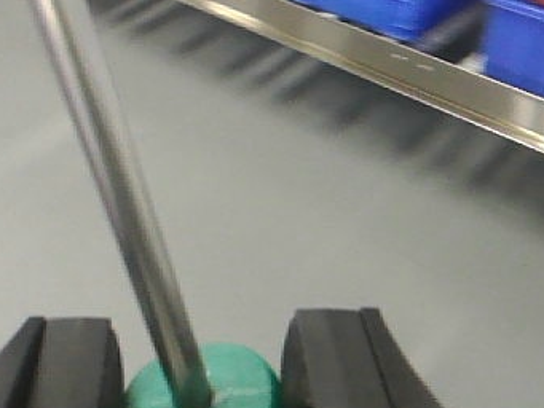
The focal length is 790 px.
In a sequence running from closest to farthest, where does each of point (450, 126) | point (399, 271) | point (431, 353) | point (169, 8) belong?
point (431, 353) < point (399, 271) < point (450, 126) < point (169, 8)

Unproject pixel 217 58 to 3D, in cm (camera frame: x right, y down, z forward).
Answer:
(-14.8, -40.1, 214.2)

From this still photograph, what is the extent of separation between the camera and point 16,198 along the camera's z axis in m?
1.719

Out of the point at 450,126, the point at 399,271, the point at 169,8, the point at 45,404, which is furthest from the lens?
the point at 169,8

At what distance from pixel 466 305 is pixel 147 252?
59.57 inches

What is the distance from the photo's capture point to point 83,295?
5.030 ft

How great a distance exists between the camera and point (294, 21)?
1.667 metres

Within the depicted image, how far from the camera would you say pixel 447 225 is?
1708mm

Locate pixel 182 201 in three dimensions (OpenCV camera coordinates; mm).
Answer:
(-197, -5, 1737)

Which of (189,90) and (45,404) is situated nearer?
(45,404)

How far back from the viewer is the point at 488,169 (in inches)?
72.36

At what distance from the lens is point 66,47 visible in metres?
0.092

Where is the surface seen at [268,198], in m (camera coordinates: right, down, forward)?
(-0.007, -0.013, 1.754)

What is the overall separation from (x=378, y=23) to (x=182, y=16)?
859mm

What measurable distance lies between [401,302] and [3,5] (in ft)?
4.989

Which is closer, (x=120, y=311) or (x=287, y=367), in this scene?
(x=287, y=367)

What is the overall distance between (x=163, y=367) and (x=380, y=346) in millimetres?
31

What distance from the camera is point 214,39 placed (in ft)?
7.246

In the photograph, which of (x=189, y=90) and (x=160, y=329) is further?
(x=189, y=90)

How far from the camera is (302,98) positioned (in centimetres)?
201.7

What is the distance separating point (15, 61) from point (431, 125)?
3.668ft

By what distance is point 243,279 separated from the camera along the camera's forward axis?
5.193 feet

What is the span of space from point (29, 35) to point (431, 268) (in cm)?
130.1
